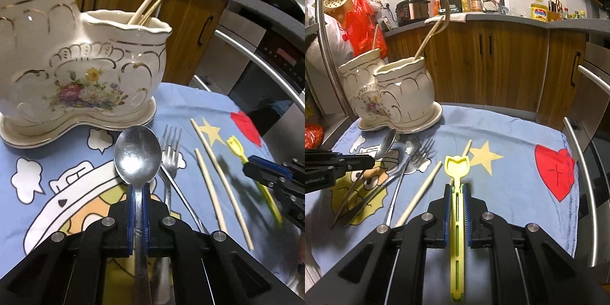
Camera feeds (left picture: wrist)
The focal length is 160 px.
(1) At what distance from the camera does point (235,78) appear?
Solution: 47.2 cm
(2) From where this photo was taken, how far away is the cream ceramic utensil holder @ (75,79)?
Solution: 10.2 cm
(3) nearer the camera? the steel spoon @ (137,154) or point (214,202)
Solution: the steel spoon @ (137,154)
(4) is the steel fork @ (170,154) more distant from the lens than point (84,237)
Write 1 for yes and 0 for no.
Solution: 1
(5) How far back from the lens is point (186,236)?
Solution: 7.0 cm
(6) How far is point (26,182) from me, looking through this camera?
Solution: 11.6 cm
